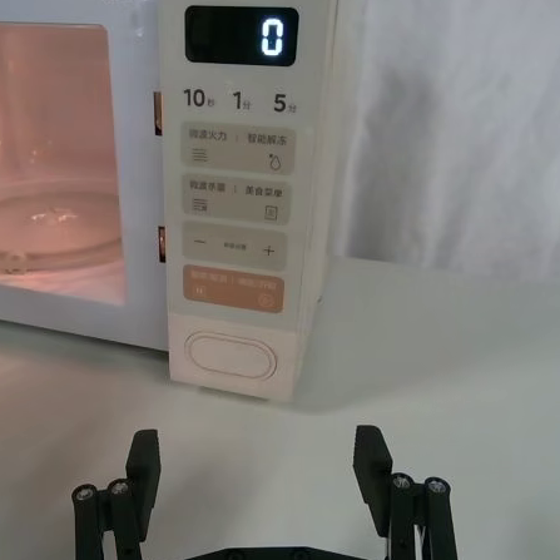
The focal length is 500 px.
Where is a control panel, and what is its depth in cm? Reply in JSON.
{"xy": [232, 356], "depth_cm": 30.3}
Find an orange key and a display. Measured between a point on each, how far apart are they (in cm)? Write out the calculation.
Orange key: at (229, 290), depth ≈ 28.3 cm
Display: at (241, 35), depth ≈ 22.4 cm
Difference across the image ≈ 11.7 cm
Depth difference = 28.3 - 22.4 = 5.9 cm
Distance = sqrt(difference across the image^2 + depth difference^2) = sqrt(11.7^2 + 5.9^2) = 13.1 cm
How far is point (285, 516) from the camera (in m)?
0.252
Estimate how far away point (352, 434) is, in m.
0.305
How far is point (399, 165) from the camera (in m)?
0.577
